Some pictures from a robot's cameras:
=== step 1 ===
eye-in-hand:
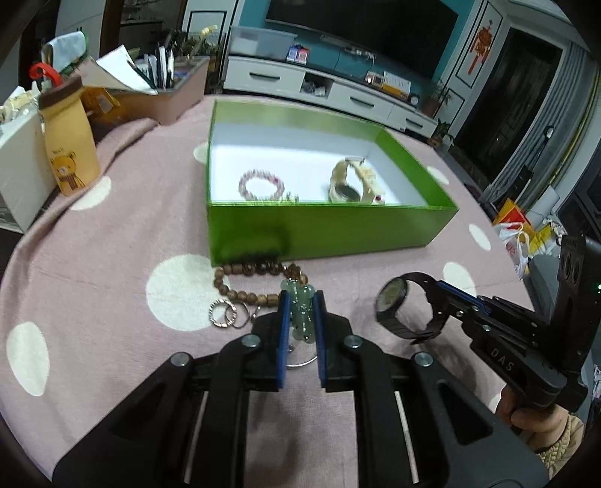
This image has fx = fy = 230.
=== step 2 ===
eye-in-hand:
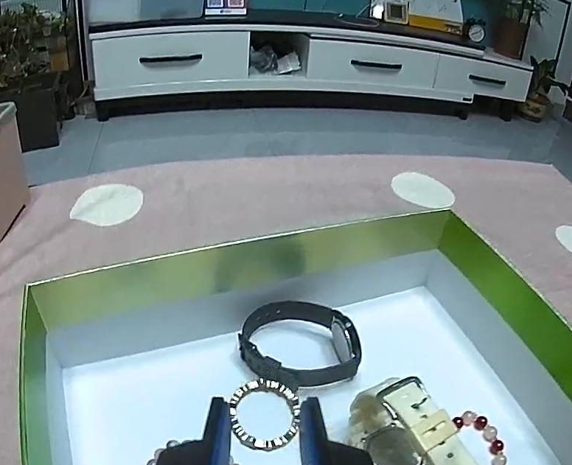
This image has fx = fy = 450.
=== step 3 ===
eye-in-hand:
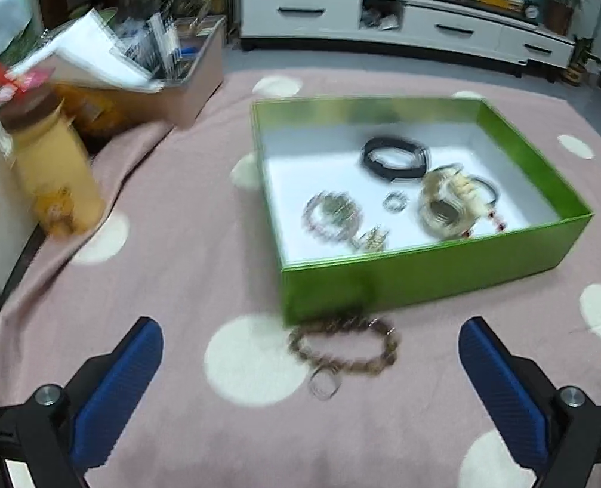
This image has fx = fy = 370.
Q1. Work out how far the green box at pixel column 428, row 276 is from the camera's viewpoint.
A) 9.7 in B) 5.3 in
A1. A) 9.7 in

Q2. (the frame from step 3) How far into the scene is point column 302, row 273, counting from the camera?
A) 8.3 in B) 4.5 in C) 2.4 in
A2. A) 8.3 in

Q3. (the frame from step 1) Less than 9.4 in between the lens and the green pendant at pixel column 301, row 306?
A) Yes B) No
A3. A) Yes

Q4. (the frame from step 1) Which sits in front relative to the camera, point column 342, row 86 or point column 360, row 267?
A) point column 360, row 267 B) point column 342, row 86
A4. A) point column 360, row 267

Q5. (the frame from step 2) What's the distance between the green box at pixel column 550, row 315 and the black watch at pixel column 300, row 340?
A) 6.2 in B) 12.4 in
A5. A) 6.2 in

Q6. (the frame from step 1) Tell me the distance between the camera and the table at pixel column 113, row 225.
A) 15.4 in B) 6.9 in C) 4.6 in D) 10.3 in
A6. B) 6.9 in

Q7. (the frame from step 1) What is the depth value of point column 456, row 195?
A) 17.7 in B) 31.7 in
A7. A) 17.7 in

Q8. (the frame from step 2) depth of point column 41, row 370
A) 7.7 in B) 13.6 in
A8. A) 7.7 in

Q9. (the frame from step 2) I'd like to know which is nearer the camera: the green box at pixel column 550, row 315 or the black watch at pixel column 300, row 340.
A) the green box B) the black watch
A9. A) the green box

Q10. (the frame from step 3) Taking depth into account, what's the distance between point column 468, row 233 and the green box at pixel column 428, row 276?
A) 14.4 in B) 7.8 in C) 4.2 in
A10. C) 4.2 in

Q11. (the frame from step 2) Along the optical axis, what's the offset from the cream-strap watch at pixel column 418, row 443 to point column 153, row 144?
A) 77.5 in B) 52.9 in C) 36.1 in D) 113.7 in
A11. B) 52.9 in

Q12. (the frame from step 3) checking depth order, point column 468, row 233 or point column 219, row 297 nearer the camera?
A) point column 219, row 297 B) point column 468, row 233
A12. A) point column 219, row 297

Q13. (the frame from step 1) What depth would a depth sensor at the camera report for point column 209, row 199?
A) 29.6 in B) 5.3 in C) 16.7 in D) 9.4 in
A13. B) 5.3 in

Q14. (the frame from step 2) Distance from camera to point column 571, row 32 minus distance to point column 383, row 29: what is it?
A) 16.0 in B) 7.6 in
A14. A) 16.0 in

